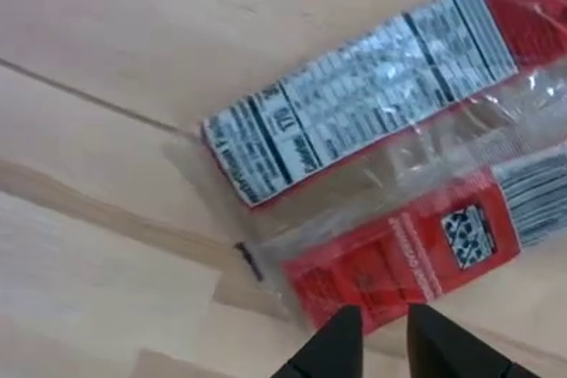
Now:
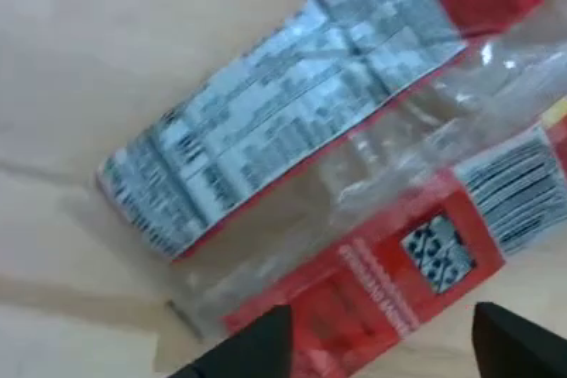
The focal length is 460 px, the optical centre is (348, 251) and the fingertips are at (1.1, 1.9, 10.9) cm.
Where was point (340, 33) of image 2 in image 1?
[420, 45]
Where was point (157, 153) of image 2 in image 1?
[257, 117]
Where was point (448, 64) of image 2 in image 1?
[502, 83]
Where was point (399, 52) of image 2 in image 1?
[465, 68]
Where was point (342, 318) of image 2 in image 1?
[381, 276]
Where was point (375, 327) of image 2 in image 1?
[407, 290]
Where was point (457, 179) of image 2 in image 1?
[494, 177]
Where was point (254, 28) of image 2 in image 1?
[349, 29]
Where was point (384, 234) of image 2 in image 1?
[428, 212]
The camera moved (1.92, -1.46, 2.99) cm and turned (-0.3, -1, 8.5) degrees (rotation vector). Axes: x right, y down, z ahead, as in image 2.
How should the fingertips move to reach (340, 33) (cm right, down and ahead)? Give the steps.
In image 1: (420, 45)
Lens distortion: small
With the camera's turn undone = (420, 45) rotated by (0.3, 1, -8.5) degrees = (397, 33)
Shift in x = 397 - 340 = 57 px
Pixels from centre = 397 - 348 = 49 px
Depth = (focal length * move right - pixels from centre * move ahead) / shift = (460 * 1.92 - 49 * 2.99) / 57 = (883.2 - 146.51) / 57 = 736.69 / 57 = 12.9 cm
Right of the camera = (x - centre x) * depth / focal length = (340 - 348) * 12.9 / 460 = -0.2 cm
Down from the camera = (y - centre y) * depth / focal length = (33 - 251) * 12.9 / 460 = -6.1 cm
From the fingertips = (right, down, depth) - fingertips = (-0.2, -6.1, 12.9) - (1.1, 1.9, 10.9) = (-1.3, -8.0, 2.0) cm
Between the fingers? no
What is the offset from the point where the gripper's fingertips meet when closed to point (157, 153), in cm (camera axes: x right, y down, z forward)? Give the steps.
In image 1: (257, 117)
Lens distortion: small
With the camera's turn undone = (257, 117) rotated by (0.3, 1, -8.5) degrees = (246, 129)
Shift in x = 246 - 157 = 89 px
Pixels from centre = 246 - 348 = -102 px
Depth = (focal length * move right - pixels from centre * move ahead) / shift = (460 * 1.92 - (-102) * 2.99) / 89 = (883.2 - (-304.98)) / 89 = 1188.18 / 89 = 13.4 cm
Right of the camera = (x - centre x) * depth / focal length = (157 - 348) * 13.4 / 460 = -5.6 cm
Down from the camera = (y - centre y) * depth / focal length = (153 - 251) * 13.4 / 460 = -2.9 cm
From the fingertips = (right, down, depth) - fingertips = (-5.6, -2.9, 13.4) - (1.1, 1.9, 10.9) = (-6.7, -4.8, 2.5) cm
Between the fingers? no
